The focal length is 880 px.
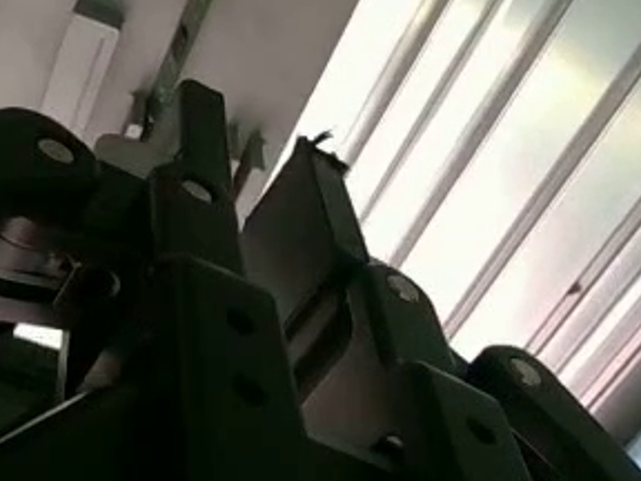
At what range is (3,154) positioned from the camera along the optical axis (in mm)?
102

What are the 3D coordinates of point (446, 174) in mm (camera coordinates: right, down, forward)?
(48, -26, 355)

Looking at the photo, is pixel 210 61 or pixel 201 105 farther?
pixel 210 61

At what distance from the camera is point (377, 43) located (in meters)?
0.321

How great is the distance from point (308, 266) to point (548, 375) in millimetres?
37

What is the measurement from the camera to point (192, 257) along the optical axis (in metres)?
0.096

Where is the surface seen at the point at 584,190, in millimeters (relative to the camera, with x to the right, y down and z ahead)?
(102, -20, 365)

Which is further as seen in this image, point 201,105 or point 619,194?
point 619,194

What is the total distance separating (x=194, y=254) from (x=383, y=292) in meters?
0.031

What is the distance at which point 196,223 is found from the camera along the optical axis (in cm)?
11.2

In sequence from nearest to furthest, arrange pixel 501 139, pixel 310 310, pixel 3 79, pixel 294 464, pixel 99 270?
pixel 294 464
pixel 99 270
pixel 310 310
pixel 3 79
pixel 501 139

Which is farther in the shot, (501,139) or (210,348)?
(501,139)

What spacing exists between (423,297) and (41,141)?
58 millimetres

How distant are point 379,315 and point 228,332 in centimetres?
3.4

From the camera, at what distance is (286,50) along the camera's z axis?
0.311 metres

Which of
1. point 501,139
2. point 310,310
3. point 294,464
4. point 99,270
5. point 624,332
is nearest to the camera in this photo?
point 294,464

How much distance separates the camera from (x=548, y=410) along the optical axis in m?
0.118

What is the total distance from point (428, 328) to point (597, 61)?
24.3 cm

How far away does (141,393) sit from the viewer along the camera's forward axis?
8.3 cm

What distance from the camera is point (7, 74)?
0.989 feet

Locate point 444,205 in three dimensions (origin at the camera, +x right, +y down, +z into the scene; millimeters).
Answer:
(48, -14, 362)

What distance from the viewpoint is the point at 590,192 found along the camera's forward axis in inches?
14.42

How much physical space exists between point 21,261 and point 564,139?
279 millimetres
